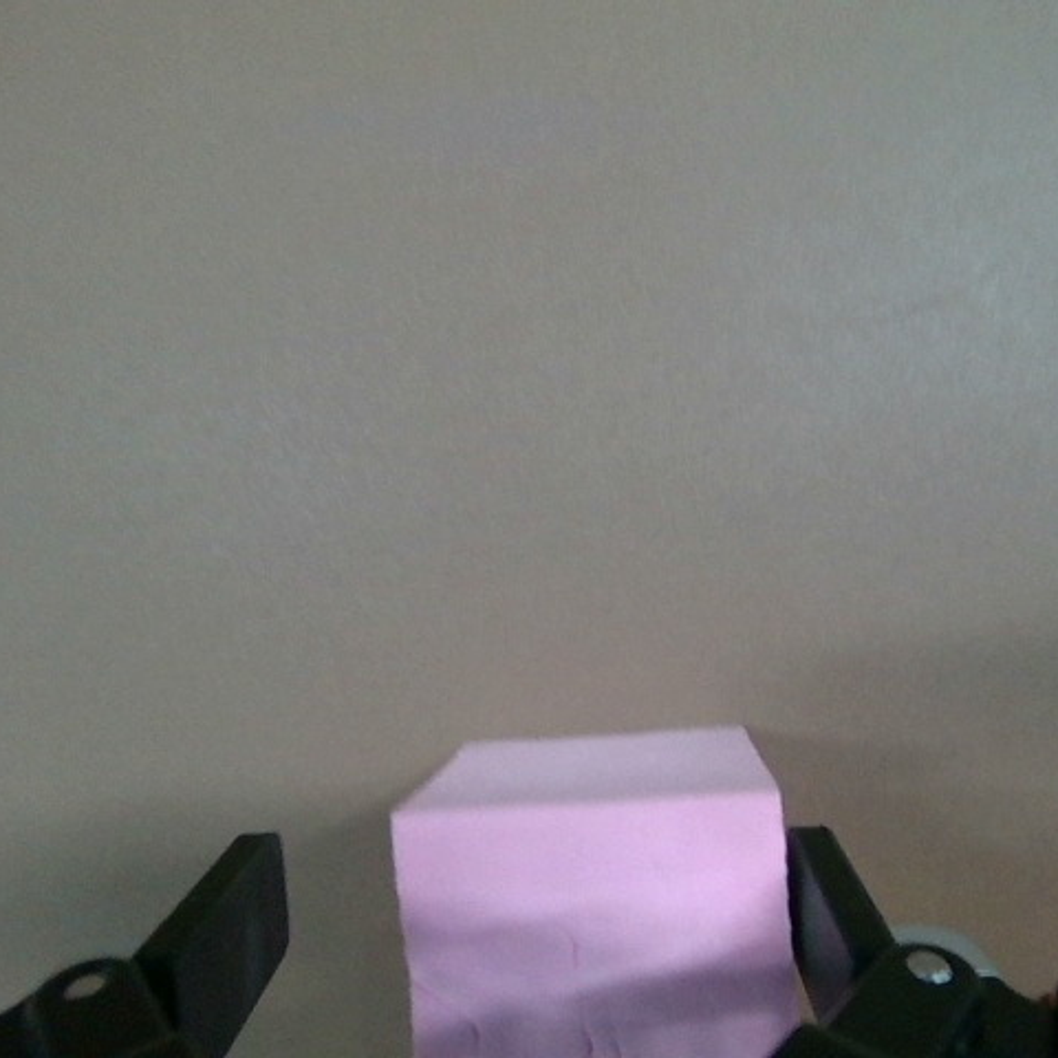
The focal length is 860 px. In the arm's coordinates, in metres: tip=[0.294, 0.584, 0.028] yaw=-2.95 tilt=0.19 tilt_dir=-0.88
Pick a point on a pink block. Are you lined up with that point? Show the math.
Pink block: at (594, 882)
Spot straight below the gripper: (540, 843)
Error right in the image ≈ 0.014 m
Error up in the image ≈ 0.003 m
Image right, in the arm's axes = (cos(yaw), sin(yaw)) = (cos(-2.95), sin(-2.95)) = (-0.982, -0.190)
Image up, in the arm's axes = (-sin(yaw), cos(yaw)) = (0.190, -0.982)
Move = error right * image right + error up * image up = 0.014 * (-0.982, -0.190) + 0.003 * (0.190, -0.982) = (-0.013, -0.006) m
Goal = tip + move = (0.294, 0.584) + (-0.013, -0.006) = (0.281, 0.578) m
Length of the move = sqrt((-0.013)^2 + (-0.006)^2) = 0.014 m
Lined up (within 0.02 m)? 0.014 < 0.02, so yes
